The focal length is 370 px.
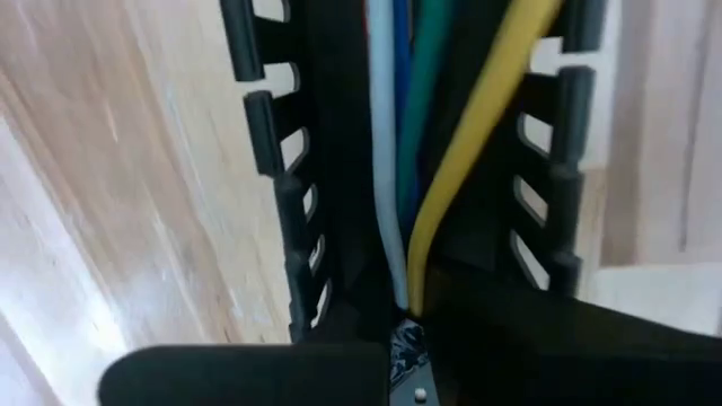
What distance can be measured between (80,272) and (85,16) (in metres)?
0.084

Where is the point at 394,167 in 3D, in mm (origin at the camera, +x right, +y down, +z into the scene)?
(8, -9, 91)

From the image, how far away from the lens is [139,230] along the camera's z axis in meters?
0.113

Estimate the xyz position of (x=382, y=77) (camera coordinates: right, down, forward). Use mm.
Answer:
(5, -28, 81)

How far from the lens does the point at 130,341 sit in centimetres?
13.7

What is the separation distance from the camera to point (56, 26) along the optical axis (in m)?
0.090

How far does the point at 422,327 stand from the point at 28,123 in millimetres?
124

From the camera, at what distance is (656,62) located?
0.077 meters

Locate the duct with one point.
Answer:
[276, 169]

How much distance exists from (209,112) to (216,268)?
1.97 inches

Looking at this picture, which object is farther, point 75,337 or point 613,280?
point 75,337

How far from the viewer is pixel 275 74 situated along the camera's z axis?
91mm

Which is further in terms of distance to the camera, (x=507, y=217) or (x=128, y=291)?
(x=128, y=291)

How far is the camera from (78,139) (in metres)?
0.102

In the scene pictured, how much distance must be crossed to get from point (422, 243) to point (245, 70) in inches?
2.21

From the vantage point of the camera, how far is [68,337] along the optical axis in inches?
5.52

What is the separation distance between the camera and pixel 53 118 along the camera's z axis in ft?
0.330

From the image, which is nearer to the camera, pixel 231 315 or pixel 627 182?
pixel 627 182

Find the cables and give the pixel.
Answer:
(452, 158)
